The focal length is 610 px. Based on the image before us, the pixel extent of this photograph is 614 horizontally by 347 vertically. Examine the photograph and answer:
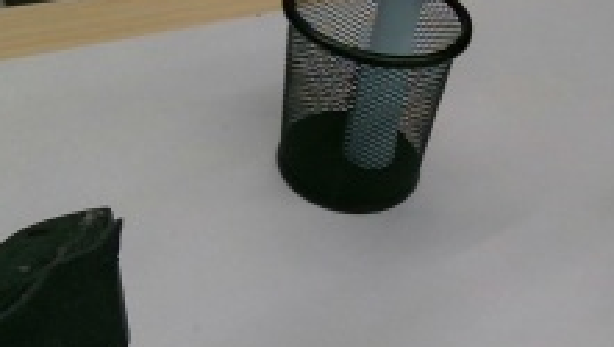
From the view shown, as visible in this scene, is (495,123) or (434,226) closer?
(434,226)

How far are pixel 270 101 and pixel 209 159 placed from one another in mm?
67

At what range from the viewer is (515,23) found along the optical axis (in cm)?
50.5

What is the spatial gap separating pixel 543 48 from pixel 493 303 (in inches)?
10.71

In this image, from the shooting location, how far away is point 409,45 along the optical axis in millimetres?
300

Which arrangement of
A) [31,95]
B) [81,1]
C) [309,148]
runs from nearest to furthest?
[309,148] < [31,95] < [81,1]

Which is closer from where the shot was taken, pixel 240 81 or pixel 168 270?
pixel 168 270

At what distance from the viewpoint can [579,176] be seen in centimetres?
36.7

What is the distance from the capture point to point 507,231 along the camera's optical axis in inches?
12.83

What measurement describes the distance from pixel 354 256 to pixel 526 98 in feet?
0.671

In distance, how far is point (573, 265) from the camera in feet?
1.022

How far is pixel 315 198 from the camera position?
32.6 centimetres

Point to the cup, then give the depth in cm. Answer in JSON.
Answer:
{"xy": [373, 92], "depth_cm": 27.4}

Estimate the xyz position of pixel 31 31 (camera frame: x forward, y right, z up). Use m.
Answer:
(0.455, -0.189, 0.097)

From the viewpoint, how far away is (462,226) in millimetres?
326

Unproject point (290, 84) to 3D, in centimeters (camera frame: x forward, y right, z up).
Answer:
(30.3, -0.7, 4.3)

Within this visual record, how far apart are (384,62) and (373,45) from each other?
0.046 m

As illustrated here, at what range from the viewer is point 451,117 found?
15.70 inches
